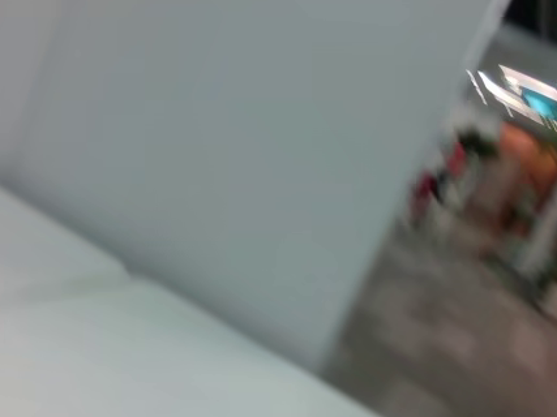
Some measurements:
Give me the depth of the surface at (440, 343). In cm, please. Just the number.
Answer:
368.6
camera to the surface at (82, 407) distance pls
In cm, please. Just the number.
Answer:
47.4
Need depth of the surface at (238, 29) from the camera. In cm, please. Just the number.
Answer:
75.3
